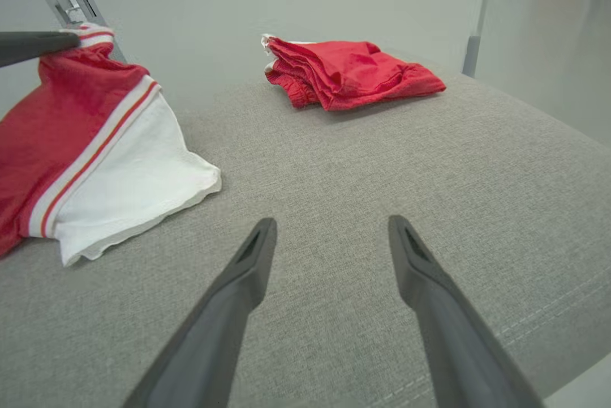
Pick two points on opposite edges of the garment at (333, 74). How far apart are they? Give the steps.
True span ≈ 21.1 cm
Endpoints: (265, 70), (442, 82)
Span in the image = √((442 - 265)² + (82 - 70)²) = 177 px
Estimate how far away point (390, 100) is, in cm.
30.8
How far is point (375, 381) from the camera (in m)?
0.15
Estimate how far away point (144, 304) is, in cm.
17.7
